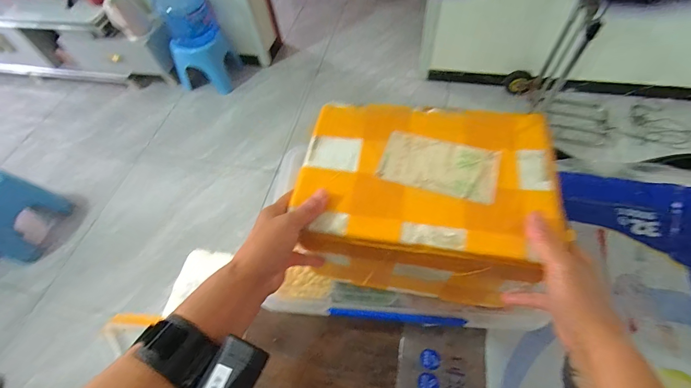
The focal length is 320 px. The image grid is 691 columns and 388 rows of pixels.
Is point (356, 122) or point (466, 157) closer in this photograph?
point (466, 157)

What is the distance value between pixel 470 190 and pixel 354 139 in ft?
0.49

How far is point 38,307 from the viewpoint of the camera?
1.45 m

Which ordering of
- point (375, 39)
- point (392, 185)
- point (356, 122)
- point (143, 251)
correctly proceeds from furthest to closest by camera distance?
point (375, 39) > point (143, 251) > point (356, 122) > point (392, 185)

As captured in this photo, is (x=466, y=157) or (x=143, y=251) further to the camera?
(x=143, y=251)

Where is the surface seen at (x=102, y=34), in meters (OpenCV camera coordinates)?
(-1.509, -0.990, 1.985)

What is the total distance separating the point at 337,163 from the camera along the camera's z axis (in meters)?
0.39

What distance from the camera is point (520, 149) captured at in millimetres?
370

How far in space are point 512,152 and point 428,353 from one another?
1.061ft

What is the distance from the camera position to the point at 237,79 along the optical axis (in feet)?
7.31

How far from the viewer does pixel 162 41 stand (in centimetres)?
197.6

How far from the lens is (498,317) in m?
0.45

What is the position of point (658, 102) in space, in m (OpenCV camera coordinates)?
(1.833, -0.533, 1.869)

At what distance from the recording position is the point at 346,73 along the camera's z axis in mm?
2140

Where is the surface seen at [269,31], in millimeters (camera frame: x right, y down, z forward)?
(-514, -1104, 2164)

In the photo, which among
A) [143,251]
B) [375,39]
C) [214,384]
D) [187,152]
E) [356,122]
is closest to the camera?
[214,384]

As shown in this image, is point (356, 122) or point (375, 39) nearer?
point (356, 122)

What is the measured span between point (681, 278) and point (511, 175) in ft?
1.42

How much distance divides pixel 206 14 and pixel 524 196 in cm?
209.6

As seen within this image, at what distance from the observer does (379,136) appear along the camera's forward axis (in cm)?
40.2

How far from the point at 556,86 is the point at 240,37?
1834mm

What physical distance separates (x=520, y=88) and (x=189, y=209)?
6.397 feet

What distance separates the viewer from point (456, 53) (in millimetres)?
1885
